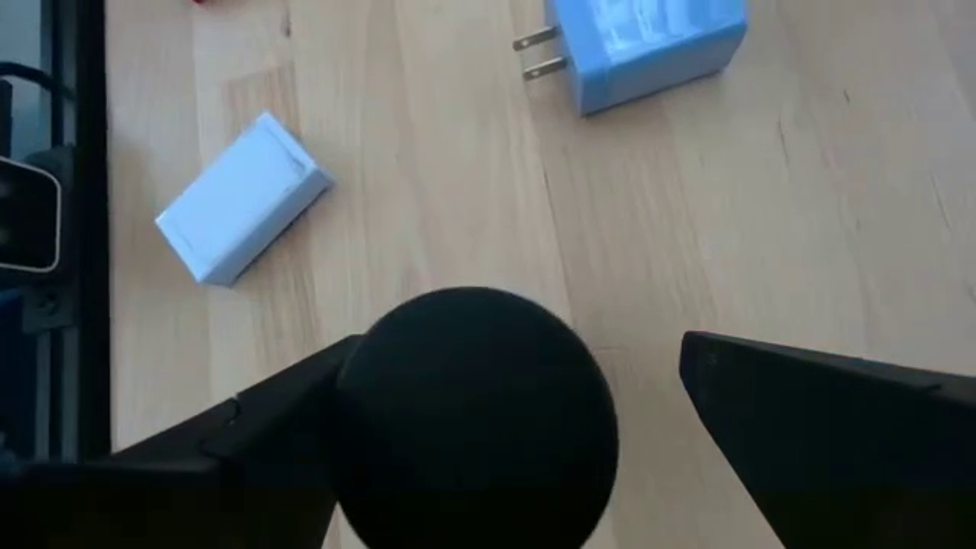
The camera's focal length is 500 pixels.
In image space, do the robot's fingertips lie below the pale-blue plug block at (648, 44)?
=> Yep
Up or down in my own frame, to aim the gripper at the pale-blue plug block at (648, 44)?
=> up
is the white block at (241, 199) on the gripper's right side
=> Nope
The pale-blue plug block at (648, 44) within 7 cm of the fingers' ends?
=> Nope
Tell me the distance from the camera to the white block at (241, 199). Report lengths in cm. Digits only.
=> 18
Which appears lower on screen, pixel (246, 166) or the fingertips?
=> The fingertips
